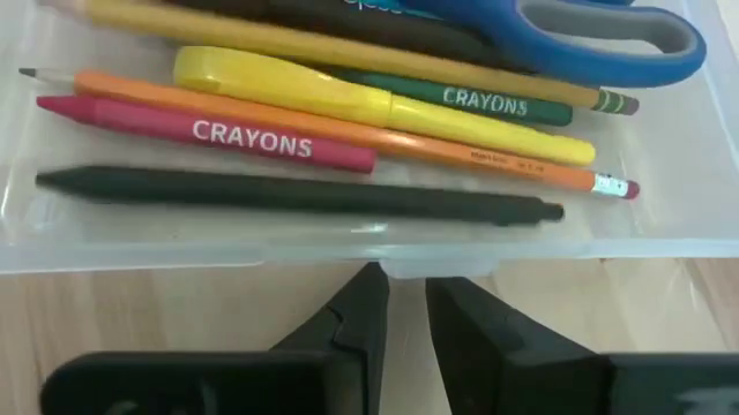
Relative to the camera, the supplies at (345, 127) sits at a depth of 103 millimetres.
Relative to the camera, the point at (335, 208) sits at a depth of 102 millimetres.
Along the camera's viewing axis, the point at (528, 38) is 100 millimetres out.
The direct distance between the supplies at (345, 127) and the supply box at (647, 249) works out to 114 millimetres.
